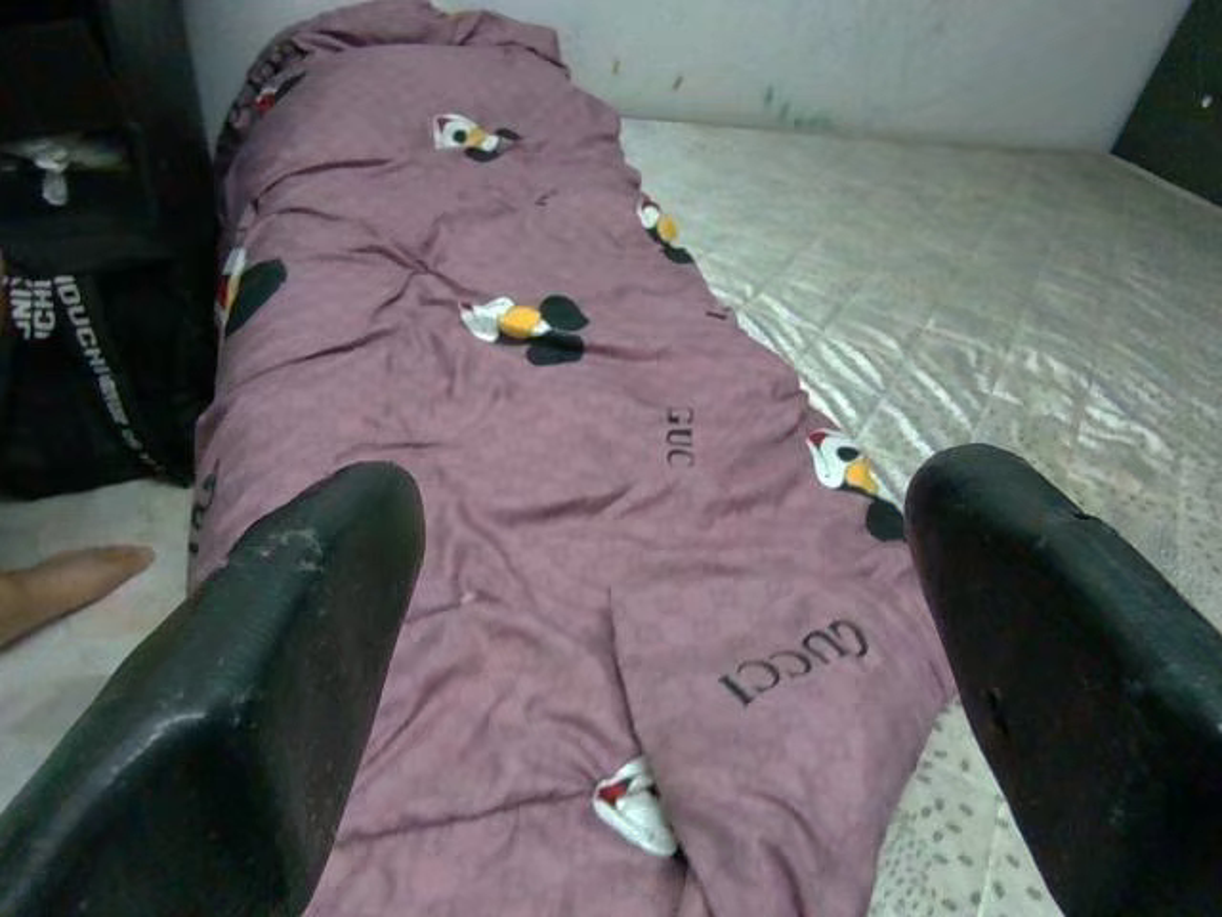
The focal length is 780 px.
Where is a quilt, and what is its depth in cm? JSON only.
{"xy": [575, 440], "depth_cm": 61.5}
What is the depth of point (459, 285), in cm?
77.0
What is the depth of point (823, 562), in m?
0.545
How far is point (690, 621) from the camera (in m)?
0.468
